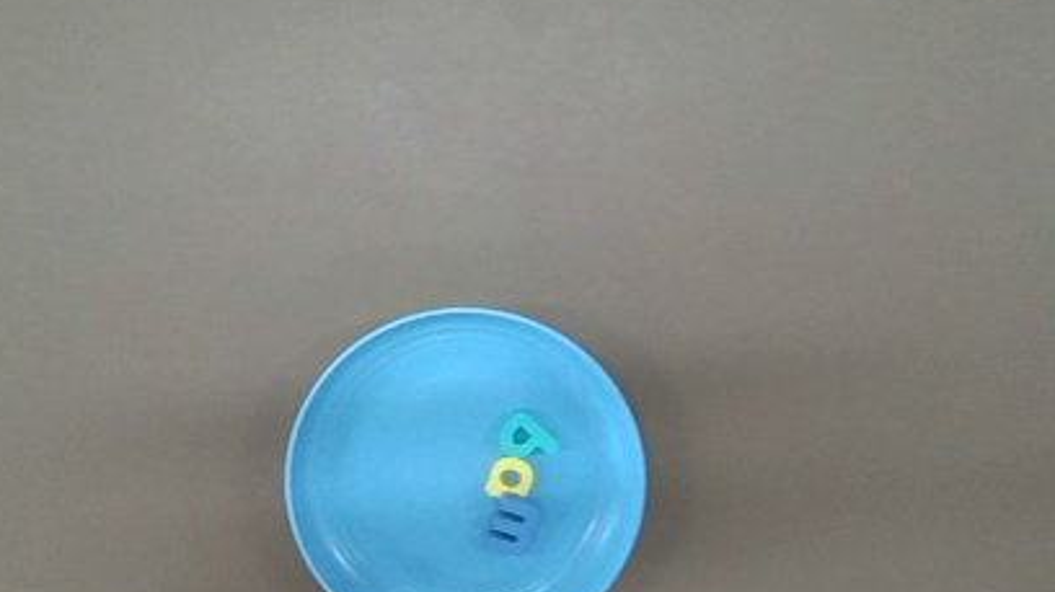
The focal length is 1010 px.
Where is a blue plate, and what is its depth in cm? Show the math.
Location: (456, 409)
Edges: (288, 480), (645, 480)
Span in pixels = 645 − 288 = 357 px
Real span ≈ 19.6 cm
Depth = focal length × real span ÷ span in pixels = 1010 × 19.6 ÷ 357 = 55.5 cm
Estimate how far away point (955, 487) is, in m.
0.571
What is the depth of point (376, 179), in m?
0.555
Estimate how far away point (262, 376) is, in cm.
57.0
